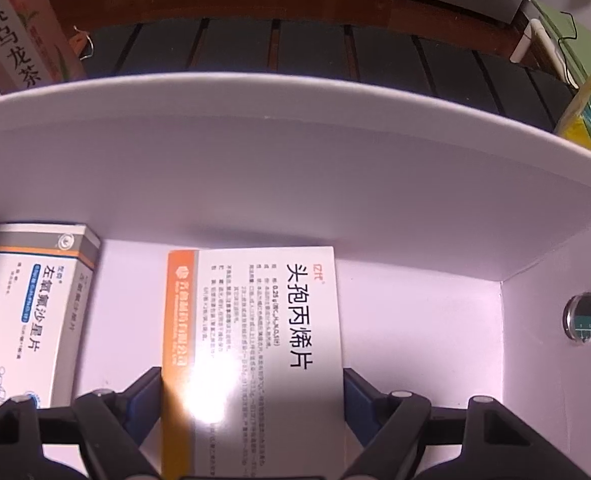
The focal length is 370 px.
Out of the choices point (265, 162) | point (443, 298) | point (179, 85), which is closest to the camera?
point (179, 85)

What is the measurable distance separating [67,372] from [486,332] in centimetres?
21.0

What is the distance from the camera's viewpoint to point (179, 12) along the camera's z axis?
1096mm

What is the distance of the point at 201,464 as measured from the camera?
10.9 cm

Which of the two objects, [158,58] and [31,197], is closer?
[31,197]

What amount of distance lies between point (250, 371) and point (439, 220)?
0.293 ft

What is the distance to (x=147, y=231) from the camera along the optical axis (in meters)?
0.168

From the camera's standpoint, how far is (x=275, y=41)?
0.267m

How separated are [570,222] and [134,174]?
165mm

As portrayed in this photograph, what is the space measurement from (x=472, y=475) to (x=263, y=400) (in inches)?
3.28

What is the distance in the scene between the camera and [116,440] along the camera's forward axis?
0.201 ft

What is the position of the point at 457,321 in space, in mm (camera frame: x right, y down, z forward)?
(84, 39, 176)

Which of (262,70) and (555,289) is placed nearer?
(555,289)

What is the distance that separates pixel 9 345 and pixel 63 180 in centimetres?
8.6

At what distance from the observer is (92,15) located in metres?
1.102

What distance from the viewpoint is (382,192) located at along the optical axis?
0.123m

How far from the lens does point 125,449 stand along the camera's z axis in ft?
0.192

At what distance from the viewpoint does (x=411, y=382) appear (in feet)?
0.534

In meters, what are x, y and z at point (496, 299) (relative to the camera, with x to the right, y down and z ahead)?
(0.110, 0.029, 0.182)

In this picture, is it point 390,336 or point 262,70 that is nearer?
point 390,336

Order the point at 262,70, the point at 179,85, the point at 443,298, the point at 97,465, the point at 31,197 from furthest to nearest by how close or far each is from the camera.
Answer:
the point at 262,70
the point at 443,298
the point at 31,197
the point at 179,85
the point at 97,465

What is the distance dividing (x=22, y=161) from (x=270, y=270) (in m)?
0.106

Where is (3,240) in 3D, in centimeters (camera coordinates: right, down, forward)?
(-15.3, -0.5, 15.5)
